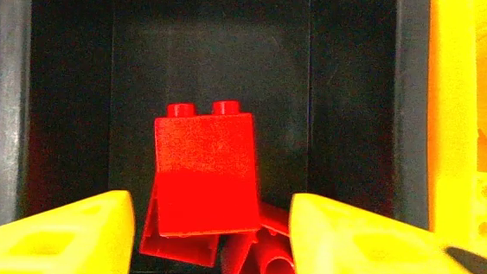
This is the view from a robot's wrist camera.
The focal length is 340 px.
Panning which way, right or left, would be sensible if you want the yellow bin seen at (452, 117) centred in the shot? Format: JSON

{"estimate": "right"}

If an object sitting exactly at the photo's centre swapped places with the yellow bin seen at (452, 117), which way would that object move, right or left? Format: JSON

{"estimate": "right"}

